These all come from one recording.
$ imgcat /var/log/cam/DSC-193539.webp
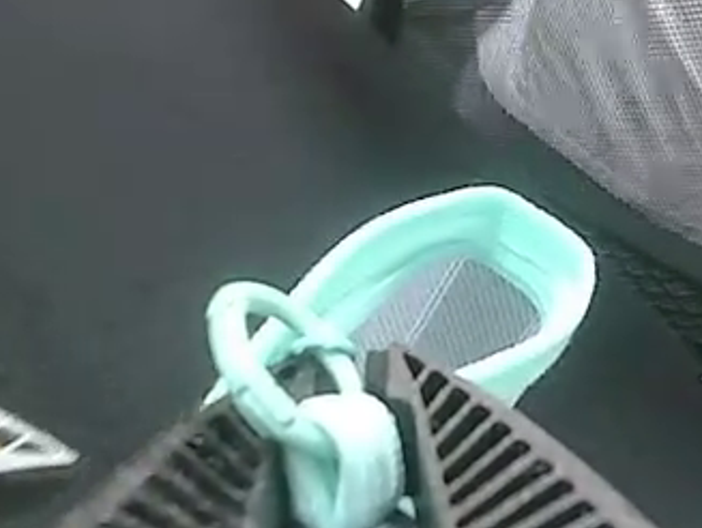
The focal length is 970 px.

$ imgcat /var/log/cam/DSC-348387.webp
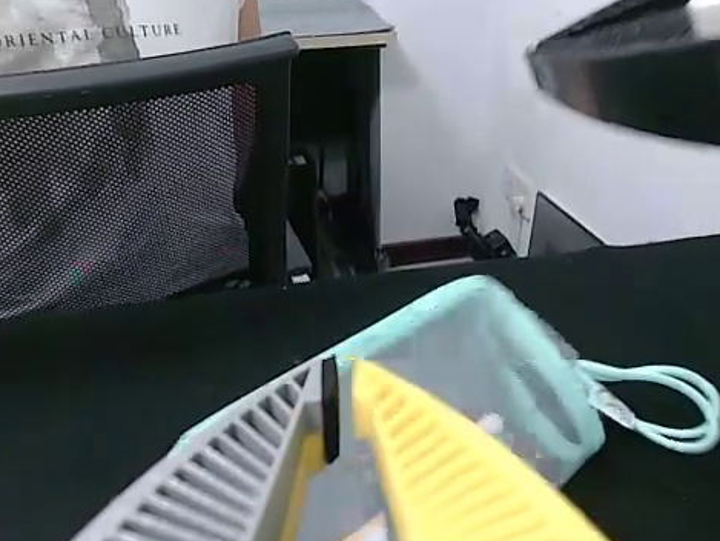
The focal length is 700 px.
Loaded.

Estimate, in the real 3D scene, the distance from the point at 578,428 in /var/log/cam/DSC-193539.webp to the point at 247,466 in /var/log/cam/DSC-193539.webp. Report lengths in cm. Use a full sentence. Going straight from the point at 578,428 in /var/log/cam/DSC-193539.webp to the point at 247,466 in /var/log/cam/DSC-193539.webp covers 37.1 cm.
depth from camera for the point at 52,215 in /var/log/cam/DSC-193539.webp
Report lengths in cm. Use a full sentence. In camera coordinates, the point at 52,215 in /var/log/cam/DSC-193539.webp has a depth of 44.3 cm.
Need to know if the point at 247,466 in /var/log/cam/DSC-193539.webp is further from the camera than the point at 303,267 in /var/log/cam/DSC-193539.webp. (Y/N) N.
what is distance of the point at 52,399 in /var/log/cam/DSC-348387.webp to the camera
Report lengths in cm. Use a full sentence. The distance from the camera to the point at 52,399 in /var/log/cam/DSC-348387.webp comes out to 44.5 cm.
